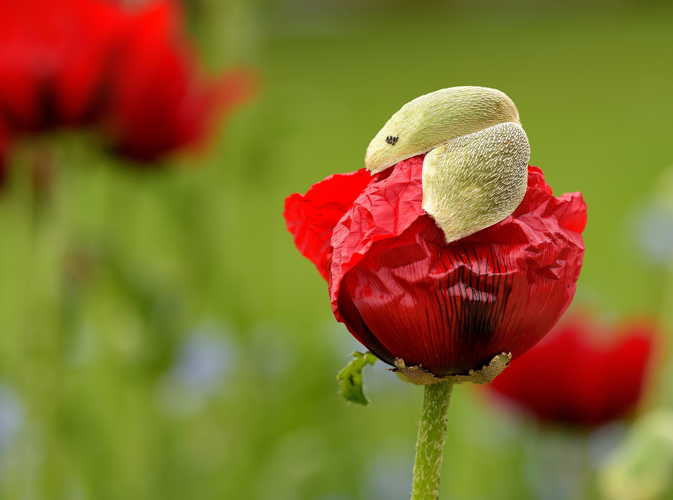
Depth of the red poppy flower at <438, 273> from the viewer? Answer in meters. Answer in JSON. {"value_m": 0.272}
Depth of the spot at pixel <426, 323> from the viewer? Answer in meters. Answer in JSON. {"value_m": 0.274}
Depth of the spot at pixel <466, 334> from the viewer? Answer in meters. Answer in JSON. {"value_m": 0.272}
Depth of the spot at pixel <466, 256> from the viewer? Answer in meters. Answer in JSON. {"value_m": 0.275}
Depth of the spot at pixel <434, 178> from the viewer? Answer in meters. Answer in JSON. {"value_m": 0.268}
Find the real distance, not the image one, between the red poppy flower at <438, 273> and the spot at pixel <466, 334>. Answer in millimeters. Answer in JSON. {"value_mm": 15}
